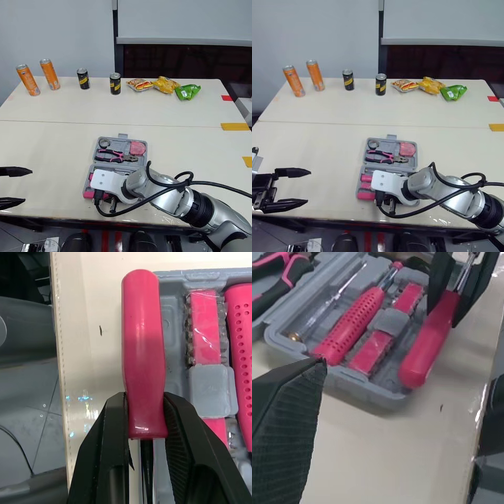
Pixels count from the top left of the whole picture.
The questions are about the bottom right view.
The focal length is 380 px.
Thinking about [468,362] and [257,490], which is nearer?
[257,490]

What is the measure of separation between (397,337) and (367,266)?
0.101 meters

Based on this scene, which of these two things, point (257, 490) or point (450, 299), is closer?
point (257, 490)

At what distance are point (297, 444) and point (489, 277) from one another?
0.230 metres

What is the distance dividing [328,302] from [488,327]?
0.469ft

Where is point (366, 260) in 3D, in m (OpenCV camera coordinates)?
(-0.012, -0.117, 0.372)

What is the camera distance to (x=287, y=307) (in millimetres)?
302

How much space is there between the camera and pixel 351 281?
0.344 metres

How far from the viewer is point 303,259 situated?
13.56 inches

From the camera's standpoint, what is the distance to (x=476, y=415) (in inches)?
10.69

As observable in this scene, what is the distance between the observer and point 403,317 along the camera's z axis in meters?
0.311

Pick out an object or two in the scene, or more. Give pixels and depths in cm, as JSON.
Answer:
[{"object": "hammer", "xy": [429, 334], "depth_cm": 27.5}]

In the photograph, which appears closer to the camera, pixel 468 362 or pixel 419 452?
pixel 419 452

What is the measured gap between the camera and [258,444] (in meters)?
0.068

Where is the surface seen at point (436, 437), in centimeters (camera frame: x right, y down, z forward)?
(3.9, 4.0, 25.6)

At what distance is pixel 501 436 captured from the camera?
0.498 metres

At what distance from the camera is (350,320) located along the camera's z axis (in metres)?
0.297

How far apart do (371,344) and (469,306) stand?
0.265 feet
